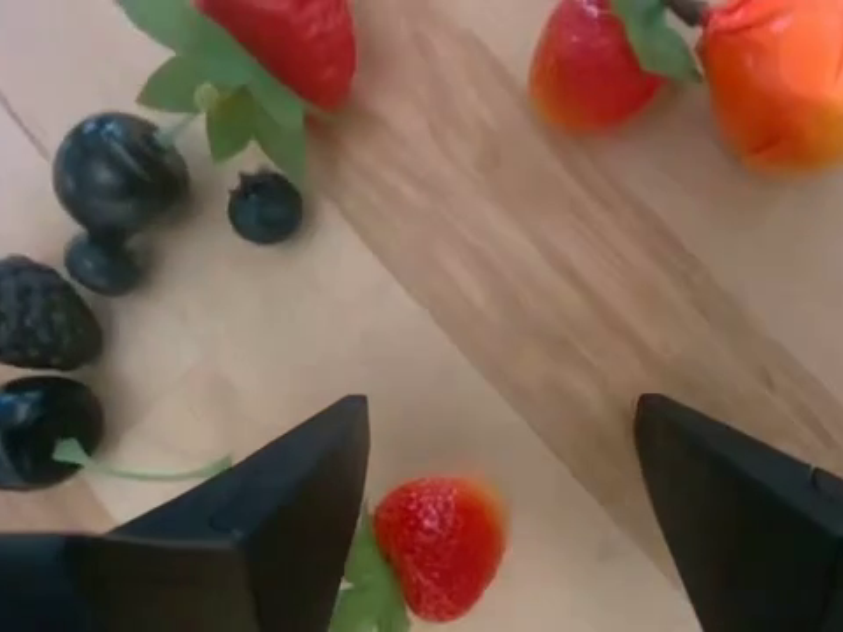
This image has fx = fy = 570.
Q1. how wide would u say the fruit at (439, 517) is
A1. 0.9 inches

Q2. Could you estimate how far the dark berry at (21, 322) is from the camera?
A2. 4.7 inches

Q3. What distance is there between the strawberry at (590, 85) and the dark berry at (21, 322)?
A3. 4.9 inches

